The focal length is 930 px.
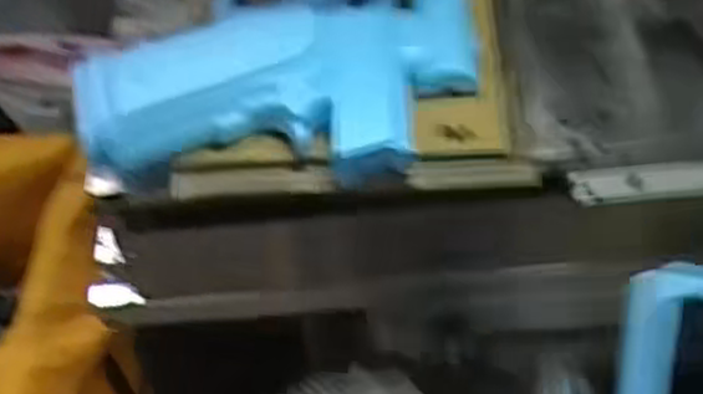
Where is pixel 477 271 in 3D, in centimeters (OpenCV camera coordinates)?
(4.9, 2.9, 36.7)

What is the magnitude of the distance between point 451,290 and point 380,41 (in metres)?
0.113

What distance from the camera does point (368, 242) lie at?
0.366 meters

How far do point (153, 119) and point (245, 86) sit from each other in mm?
31

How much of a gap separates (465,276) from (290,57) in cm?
12.4

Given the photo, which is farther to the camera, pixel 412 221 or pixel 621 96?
pixel 412 221

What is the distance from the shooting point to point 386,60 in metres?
0.299

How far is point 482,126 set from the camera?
0.296 m

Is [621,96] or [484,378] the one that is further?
[484,378]

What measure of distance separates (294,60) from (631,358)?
0.134m

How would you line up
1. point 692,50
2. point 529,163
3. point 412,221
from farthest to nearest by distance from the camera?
point 412,221 > point 692,50 > point 529,163

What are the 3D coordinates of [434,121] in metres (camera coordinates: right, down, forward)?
(0.027, -0.024, 0.300)

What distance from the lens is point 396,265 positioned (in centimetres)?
36.9

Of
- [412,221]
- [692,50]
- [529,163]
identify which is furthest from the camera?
[412,221]

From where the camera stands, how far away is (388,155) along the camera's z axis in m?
0.279

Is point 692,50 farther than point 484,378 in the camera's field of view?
No

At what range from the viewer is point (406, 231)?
14.36 inches

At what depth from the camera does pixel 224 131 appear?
0.292 metres

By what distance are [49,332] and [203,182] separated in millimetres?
198

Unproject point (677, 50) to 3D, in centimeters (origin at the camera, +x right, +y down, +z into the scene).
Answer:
(11.2, -5.1, 32.6)

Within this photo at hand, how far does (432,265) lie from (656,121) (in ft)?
0.342

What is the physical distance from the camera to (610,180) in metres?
0.306

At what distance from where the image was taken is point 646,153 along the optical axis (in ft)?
1.000
